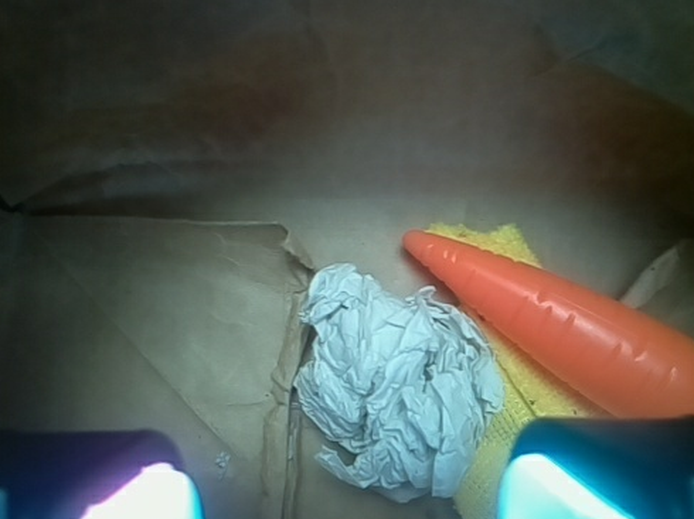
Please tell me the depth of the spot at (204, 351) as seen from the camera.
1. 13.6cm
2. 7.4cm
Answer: 1. 13.6cm
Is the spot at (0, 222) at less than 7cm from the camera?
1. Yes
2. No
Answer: 2. No
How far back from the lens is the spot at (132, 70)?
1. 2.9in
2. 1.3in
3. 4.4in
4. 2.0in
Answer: 3. 4.4in
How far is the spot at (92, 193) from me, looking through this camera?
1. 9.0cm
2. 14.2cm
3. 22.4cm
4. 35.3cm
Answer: 2. 14.2cm
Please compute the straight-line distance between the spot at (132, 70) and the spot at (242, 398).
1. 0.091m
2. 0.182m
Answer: 1. 0.091m
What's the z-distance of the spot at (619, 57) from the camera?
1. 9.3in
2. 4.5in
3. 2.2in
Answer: 2. 4.5in
